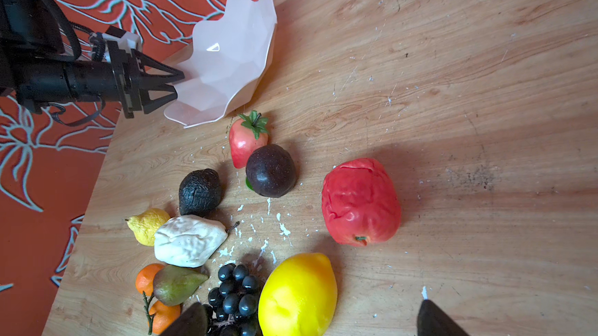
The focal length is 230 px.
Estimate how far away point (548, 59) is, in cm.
20.9
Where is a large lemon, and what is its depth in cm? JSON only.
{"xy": [298, 296], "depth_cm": 19.7}
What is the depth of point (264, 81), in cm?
40.8
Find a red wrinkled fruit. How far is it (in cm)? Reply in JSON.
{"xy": [360, 200], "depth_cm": 18.5}
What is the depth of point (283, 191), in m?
0.28
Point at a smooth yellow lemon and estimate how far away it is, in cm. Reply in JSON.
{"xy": [144, 223], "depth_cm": 37.6}
